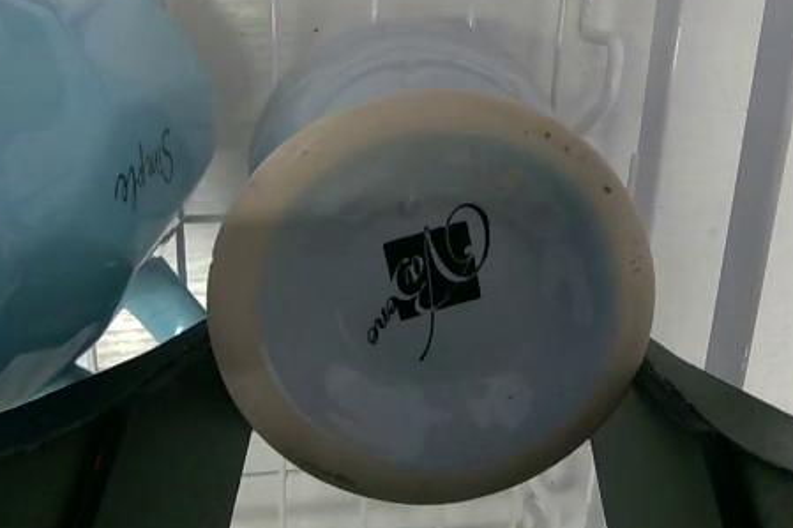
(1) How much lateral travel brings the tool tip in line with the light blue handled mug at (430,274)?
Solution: The arm's lateral step to align the jaws with the light blue handled mug at (430,274) is 0.3 cm right.
